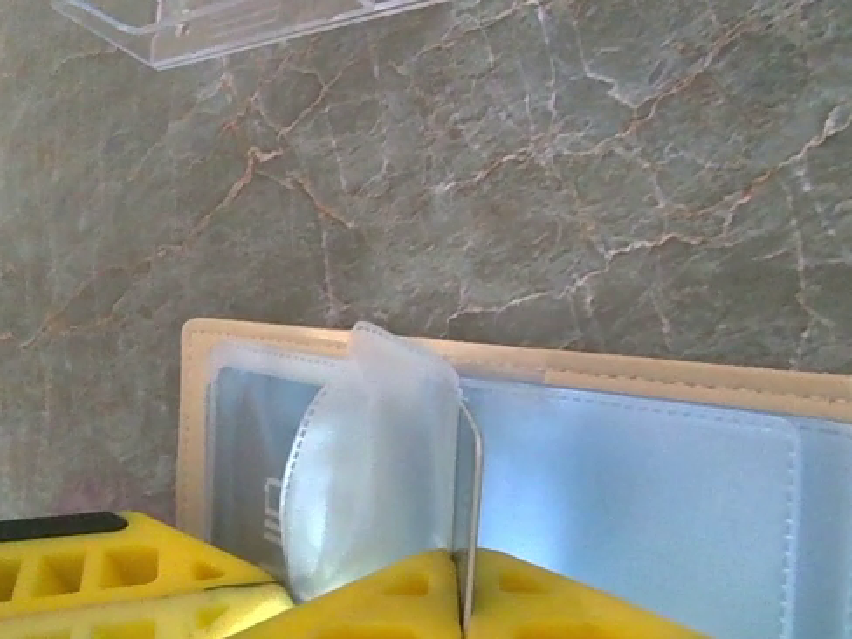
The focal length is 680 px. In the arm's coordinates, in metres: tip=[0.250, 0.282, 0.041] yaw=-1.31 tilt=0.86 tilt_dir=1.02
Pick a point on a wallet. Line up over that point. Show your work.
Wallet: pixel (793, 514)
Where the gripper would land: (564, 553)
Offset right in the image ≈ 0.036 m
Offset up in the image ≈ 0.009 m
Image right, in the arm's axes = (cos(yaw), sin(yaw)) = (cos(-1.31), sin(-1.31)) = (0.258, -0.966)
Image up, in the arm's axes = (-sin(yaw), cos(yaw)) = (0.966, 0.258)
Move = offset right × image right + offset up × image up = 0.036 × (0.258, -0.966) + 0.009 × (0.966, 0.258) = (0.018, -0.032) m
Target = tip + move = (0.250, 0.282) + (0.018, -0.032) = (0.268, 0.250) m
Distance to move = √(0.018² + (-0.032)²) = 0.037 m
Lined up before moving (within 0.02 m)? 0.037 ≥ 0.02, so no
